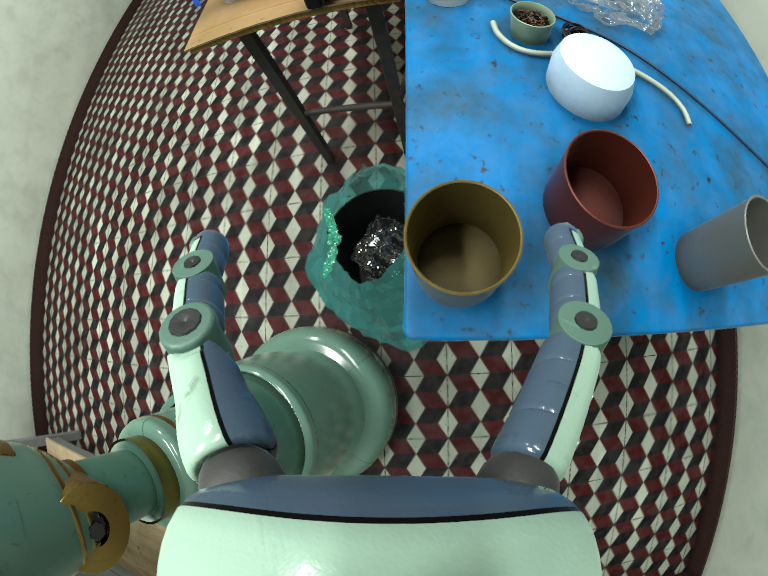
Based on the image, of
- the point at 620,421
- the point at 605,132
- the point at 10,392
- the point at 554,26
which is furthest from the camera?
the point at 10,392

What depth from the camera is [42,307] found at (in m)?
1.437

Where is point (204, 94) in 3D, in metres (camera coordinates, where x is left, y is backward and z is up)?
(0.889, -1.397, 0.958)

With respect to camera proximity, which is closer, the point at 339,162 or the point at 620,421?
the point at 620,421

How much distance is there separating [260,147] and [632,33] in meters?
1.293

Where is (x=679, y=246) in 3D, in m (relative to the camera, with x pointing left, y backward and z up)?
(-0.300, -0.266, 0.042)

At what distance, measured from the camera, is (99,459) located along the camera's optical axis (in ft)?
0.908

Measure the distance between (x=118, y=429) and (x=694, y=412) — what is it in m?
2.381

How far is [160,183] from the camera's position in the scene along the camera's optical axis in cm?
135.3

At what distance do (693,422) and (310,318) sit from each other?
1.421 metres

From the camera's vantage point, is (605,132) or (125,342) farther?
(125,342)

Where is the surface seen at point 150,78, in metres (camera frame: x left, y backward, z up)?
(1.425, -1.539, 1.278)

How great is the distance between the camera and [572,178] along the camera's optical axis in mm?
301

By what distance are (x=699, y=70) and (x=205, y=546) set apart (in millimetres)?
638

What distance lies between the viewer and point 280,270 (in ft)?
3.840

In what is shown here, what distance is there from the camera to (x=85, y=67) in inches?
60.90

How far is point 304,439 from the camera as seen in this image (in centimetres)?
57.6

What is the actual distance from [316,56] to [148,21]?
6.267ft

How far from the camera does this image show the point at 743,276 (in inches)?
7.29

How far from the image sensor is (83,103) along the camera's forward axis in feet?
5.300

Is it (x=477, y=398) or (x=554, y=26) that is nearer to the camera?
(x=554, y=26)

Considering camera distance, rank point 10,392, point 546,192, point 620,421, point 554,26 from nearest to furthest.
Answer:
point 546,192 → point 554,26 → point 620,421 → point 10,392

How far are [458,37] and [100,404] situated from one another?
1.945 m
